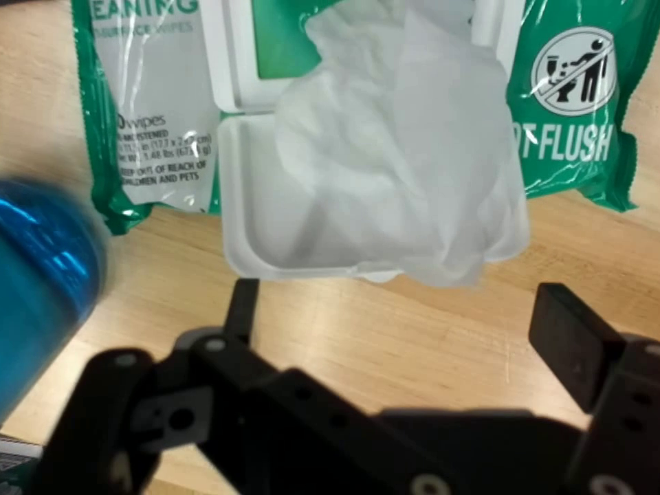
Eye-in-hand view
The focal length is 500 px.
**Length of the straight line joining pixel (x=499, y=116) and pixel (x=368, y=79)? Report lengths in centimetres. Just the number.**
4.3

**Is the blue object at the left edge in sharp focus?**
No, it looks blurry.

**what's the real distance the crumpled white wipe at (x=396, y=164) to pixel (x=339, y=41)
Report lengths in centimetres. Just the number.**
4.3

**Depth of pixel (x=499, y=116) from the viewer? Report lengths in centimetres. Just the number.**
16.3

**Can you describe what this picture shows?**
A black gripper is over a wooden surface, facing an open green pack of cleaning wipes with a white wipe sticking out, with a shiny blue object at the left.

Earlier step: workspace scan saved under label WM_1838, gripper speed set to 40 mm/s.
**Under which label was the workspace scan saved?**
WM_1838

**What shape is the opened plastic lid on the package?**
It is a rectangle with rounded corners.

